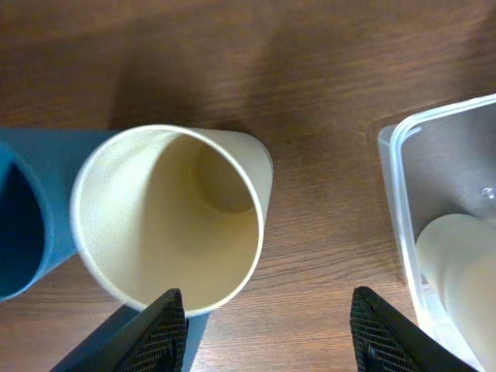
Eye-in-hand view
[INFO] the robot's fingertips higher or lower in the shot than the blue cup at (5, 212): Lower.
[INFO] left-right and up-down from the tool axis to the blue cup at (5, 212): 172 mm to the left, 37 mm down.
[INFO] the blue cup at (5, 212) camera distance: 215 mm.
